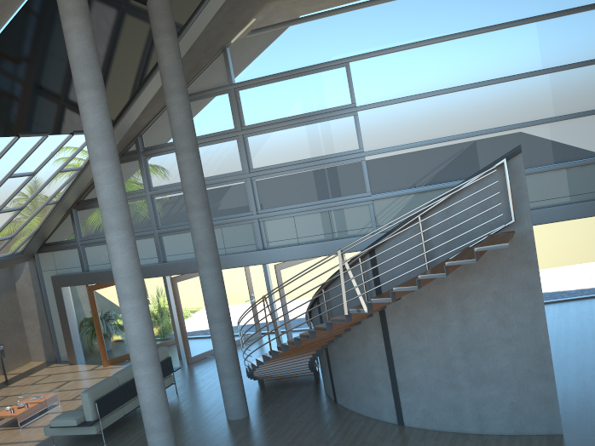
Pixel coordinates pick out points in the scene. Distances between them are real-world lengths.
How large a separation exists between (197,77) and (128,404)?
23.0 ft

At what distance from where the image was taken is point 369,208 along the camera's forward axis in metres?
15.2

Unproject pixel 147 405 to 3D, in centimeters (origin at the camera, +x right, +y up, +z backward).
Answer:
(-201, -244, -992)

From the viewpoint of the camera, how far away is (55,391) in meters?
14.8

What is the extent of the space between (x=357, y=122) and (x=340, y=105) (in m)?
0.50

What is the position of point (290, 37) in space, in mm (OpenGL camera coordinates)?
(-152, 3709, -15234)

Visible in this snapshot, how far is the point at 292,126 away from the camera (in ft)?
50.6

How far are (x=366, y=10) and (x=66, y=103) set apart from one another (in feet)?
19.6

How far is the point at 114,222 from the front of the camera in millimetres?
9730

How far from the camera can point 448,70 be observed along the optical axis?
47.8 ft

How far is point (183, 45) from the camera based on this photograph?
13.9 meters

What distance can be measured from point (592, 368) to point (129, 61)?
9111 millimetres

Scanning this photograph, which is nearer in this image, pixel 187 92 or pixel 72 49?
pixel 72 49

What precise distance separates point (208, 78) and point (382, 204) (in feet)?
14.8

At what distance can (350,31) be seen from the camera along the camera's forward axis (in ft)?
48.9

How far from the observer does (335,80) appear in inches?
593

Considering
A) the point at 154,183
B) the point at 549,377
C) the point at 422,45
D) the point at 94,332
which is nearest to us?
the point at 549,377

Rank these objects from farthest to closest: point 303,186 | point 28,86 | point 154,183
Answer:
point 154,183, point 303,186, point 28,86

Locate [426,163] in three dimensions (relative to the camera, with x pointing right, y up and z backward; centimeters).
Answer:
(250, 114, -1485)

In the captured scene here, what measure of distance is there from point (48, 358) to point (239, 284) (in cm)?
587

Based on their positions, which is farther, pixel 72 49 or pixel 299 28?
pixel 299 28

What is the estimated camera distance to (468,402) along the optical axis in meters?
9.93

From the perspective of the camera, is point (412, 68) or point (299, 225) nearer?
point (412, 68)
